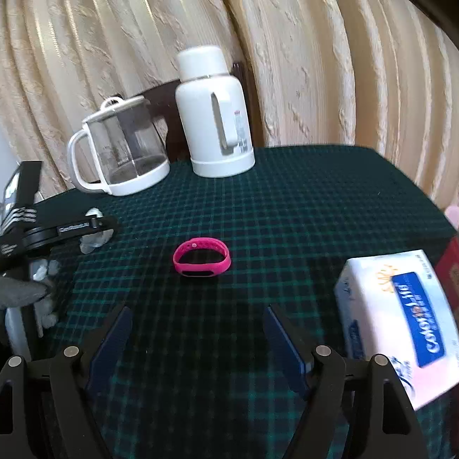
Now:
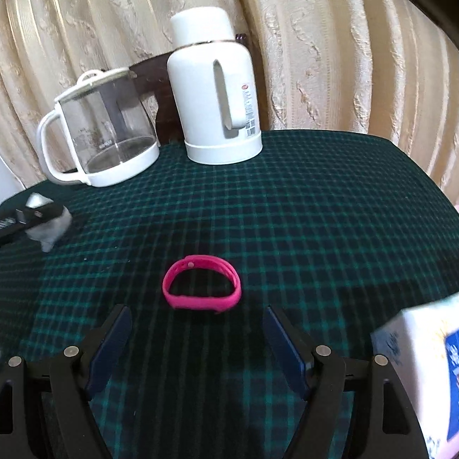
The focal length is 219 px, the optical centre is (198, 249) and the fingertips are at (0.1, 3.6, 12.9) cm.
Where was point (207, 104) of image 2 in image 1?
[208, 128]
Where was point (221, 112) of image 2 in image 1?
[219, 134]
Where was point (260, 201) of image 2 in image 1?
[250, 208]
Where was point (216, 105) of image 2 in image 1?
[214, 129]
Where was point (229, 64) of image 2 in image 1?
[224, 95]
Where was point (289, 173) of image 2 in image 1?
[276, 183]
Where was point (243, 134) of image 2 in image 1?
[237, 151]
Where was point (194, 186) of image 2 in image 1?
[198, 195]
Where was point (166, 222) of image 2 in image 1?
[175, 223]
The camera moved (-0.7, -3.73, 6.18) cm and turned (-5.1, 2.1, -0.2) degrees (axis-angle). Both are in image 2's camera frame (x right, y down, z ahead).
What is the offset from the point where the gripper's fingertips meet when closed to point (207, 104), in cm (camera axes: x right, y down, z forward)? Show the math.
Same point in image 1: (208, 128)
Lens distortion: too large to triangulate
Depth by eye ≈ 23.9 cm
Right of the camera ≈ 1.2 cm
Down from the camera ≈ -18.8 cm
From the fingertips = (right, down, depth) − fingertips = (1.2, -18.8, 23.9) − (0.1, 3.6, 12.9) = (1.1, -22.4, 11.0) cm
Between the fingers? no
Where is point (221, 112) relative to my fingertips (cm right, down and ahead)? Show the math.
Same point in image 1: (219, 134)
Lens distortion: too large to triangulate
Depth by eye ≈ 24.2 cm
Right of the camera ≈ 3.0 cm
Down from the camera ≈ -17.8 cm
From the fingertips = (right, down, depth) − fingertips = (3.0, -17.8, 24.2) − (0.1, 3.6, 12.9) = (2.9, -21.4, 11.3) cm
Between the fingers? no
